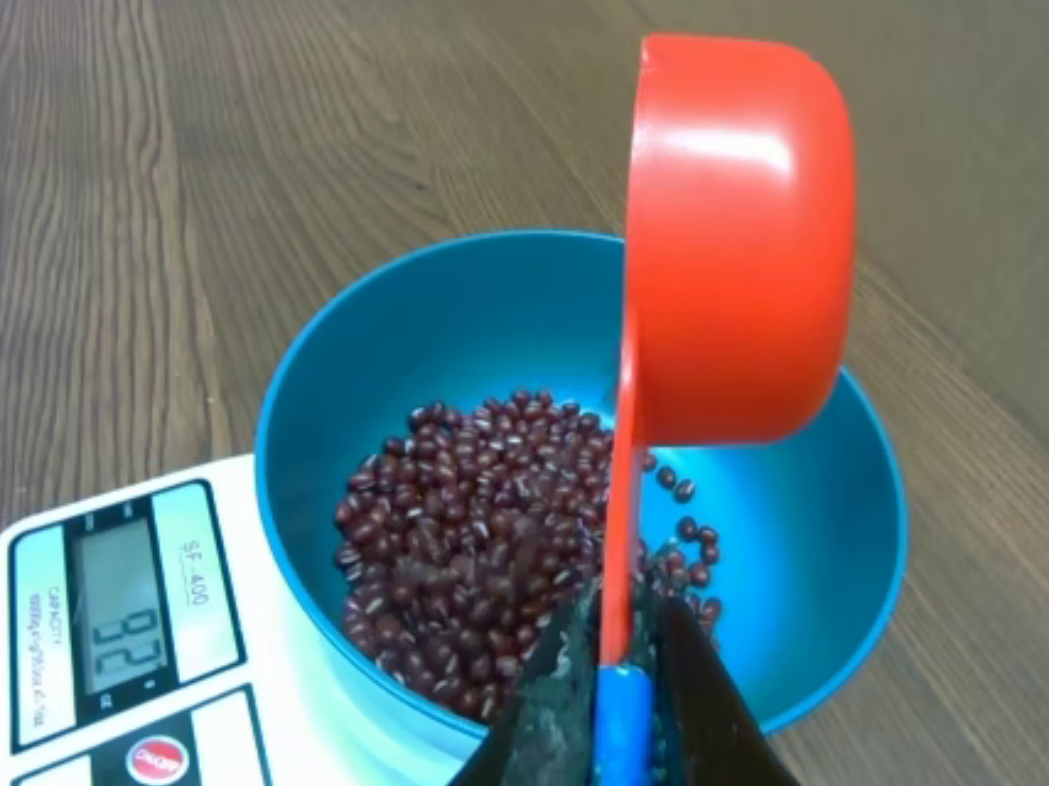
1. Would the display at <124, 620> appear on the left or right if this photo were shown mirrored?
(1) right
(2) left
(1) right
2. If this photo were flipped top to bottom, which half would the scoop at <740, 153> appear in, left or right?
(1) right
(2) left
(1) right
